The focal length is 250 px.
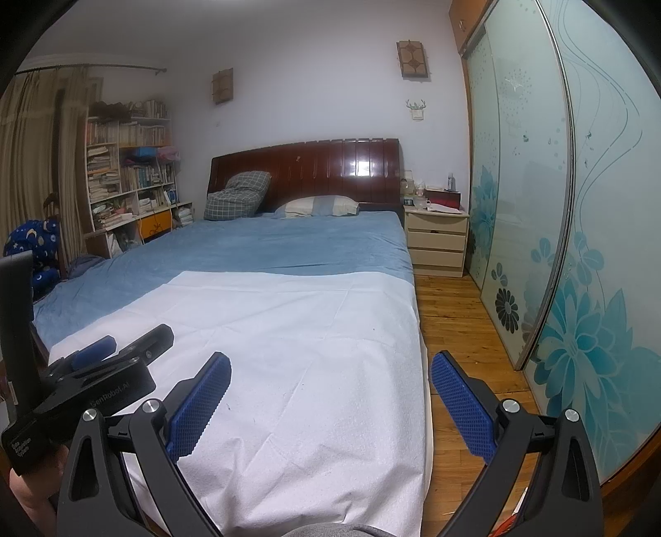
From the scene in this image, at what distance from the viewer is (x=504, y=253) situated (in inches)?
45.76

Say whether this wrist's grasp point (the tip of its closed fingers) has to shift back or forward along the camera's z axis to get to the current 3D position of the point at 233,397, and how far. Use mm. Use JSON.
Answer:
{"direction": "forward", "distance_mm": 156}

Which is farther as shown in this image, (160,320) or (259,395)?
(160,320)

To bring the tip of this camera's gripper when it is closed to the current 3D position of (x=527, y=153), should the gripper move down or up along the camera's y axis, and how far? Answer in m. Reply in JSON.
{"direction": "up", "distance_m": 0.671}

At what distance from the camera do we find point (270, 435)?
0.23 meters

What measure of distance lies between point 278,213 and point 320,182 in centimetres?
50.0

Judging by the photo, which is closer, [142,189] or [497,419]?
[497,419]

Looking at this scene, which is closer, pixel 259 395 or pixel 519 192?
pixel 259 395

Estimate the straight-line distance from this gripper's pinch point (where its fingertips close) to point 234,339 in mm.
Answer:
314

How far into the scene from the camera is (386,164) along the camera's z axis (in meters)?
2.00

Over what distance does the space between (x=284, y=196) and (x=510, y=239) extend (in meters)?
1.90

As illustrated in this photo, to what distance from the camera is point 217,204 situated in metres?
2.05

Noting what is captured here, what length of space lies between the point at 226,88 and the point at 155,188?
1446mm

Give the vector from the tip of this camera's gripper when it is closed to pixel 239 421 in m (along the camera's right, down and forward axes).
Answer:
(-0.108, 0.126, 0.121)

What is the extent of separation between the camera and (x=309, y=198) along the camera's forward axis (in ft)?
6.89

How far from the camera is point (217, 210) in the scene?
80.90 inches

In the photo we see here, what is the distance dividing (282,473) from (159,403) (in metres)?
0.20

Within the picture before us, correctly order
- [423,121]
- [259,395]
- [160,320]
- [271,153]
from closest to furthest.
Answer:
1. [259,395]
2. [160,320]
3. [423,121]
4. [271,153]

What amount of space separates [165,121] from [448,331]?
12.518ft

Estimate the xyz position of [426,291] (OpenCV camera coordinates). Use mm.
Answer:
(680, 63, 1730)

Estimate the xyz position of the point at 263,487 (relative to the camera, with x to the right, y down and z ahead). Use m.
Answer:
(-0.065, 0.195, 0.176)

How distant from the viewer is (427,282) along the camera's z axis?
1.88m

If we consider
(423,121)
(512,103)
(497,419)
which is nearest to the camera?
(497,419)

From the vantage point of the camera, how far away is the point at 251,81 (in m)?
1.96

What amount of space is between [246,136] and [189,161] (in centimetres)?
90.0

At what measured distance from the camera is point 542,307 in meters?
0.79

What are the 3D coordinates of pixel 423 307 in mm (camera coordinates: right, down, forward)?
(595, 156, 1562)
